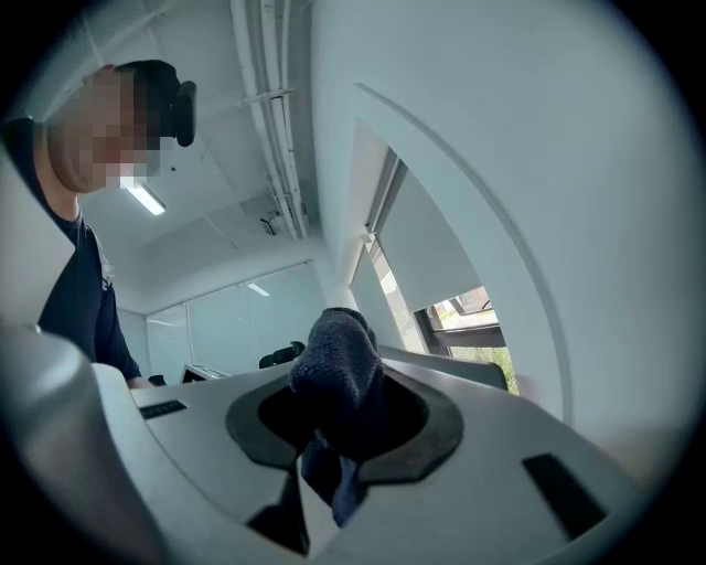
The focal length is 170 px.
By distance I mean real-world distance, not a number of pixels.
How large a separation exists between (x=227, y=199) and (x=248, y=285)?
1.542 meters

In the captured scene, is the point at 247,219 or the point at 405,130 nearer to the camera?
the point at 405,130

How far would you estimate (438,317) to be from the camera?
1048mm

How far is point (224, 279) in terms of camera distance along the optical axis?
2.372m

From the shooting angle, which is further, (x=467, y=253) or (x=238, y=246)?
(x=238, y=246)

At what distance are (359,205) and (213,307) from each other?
9.073 feet

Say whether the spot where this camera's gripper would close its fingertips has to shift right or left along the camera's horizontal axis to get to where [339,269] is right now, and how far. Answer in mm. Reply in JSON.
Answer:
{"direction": "left", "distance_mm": 135}

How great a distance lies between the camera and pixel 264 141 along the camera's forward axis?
1143mm

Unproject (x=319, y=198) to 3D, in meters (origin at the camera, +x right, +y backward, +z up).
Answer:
(-0.396, -1.913, 0.981)

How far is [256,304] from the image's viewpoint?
92.09 inches

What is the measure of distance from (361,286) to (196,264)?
9.778 feet

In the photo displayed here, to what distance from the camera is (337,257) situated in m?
1.804

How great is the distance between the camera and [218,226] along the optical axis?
253.6 centimetres

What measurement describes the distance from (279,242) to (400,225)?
2385 millimetres

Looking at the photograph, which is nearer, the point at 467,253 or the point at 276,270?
the point at 467,253

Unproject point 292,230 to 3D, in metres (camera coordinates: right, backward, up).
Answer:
(-0.909, -2.452, 0.744)

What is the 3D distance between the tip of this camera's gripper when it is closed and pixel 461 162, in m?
0.344

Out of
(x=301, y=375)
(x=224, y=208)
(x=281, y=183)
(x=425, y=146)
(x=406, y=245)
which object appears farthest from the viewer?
(x=224, y=208)

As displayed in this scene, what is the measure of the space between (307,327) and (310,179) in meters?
2.201

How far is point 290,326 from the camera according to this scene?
230.3 centimetres

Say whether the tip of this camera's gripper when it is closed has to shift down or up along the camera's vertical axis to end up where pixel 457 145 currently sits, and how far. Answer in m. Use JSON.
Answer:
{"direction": "up", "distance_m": 0.285}

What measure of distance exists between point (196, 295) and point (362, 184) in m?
3.138

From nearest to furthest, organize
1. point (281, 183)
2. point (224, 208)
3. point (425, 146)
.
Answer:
point (425, 146) → point (281, 183) → point (224, 208)

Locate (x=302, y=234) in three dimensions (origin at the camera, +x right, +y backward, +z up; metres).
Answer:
(-0.806, -2.651, 0.722)

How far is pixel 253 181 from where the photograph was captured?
223.7 cm

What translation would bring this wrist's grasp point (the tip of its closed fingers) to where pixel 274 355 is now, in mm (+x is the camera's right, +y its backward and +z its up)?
(-844, -1539, -800)

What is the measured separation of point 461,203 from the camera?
25.8 cm
